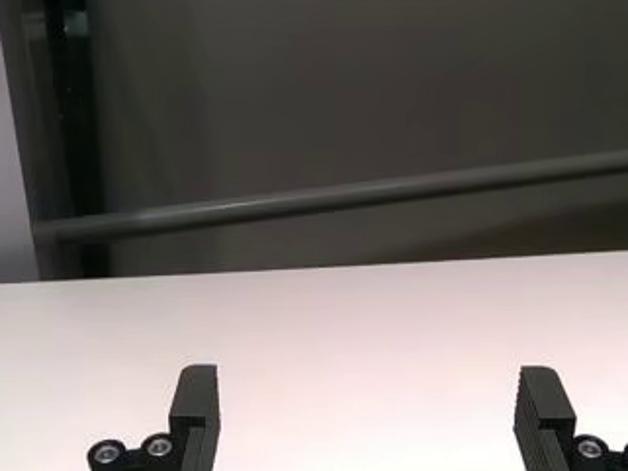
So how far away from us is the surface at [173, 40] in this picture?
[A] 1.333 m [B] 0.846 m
B
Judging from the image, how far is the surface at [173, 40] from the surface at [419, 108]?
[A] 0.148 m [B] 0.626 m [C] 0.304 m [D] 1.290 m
C
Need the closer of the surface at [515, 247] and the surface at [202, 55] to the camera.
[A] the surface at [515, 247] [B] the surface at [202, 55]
B
